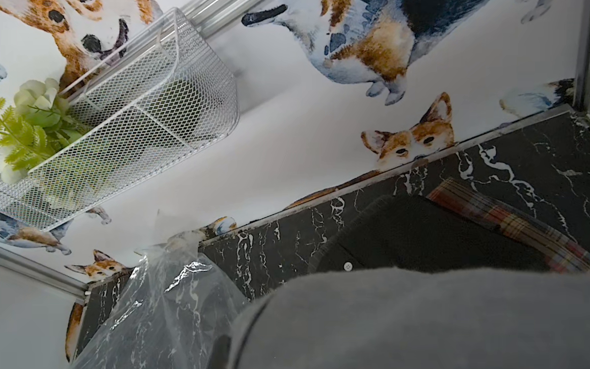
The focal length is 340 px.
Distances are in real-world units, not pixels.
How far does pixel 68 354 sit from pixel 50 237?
1.084 feet

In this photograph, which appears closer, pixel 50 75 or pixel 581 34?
pixel 50 75

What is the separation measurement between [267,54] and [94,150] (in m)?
0.261

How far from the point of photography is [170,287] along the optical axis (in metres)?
0.694

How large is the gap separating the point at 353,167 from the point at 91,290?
795 mm

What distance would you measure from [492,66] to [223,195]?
50.7 cm

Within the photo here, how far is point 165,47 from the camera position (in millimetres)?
392

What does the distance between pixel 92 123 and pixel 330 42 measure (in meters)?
0.363

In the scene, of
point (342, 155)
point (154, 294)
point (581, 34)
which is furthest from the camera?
point (154, 294)

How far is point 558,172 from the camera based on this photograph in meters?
0.541

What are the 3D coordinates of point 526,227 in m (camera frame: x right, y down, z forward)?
(0.309, 0.052, 0.517)

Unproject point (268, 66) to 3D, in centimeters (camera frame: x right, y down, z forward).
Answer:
(-4.1, -16.2, 48.6)

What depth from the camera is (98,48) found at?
1.388 ft

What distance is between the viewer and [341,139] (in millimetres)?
619

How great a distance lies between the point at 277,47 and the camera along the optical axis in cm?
46.4

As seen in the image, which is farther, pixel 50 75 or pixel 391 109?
pixel 391 109

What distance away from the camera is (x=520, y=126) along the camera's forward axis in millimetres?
598

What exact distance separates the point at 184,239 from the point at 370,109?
517 mm

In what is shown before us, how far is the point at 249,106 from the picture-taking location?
535 millimetres

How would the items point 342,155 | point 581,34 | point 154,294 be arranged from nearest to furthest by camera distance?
1. point 581,34
2. point 342,155
3. point 154,294

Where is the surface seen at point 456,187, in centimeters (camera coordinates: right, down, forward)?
(25.3, 0.2, 59.1)

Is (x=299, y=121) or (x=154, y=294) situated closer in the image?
(x=299, y=121)

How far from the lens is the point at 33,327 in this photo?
0.805 meters
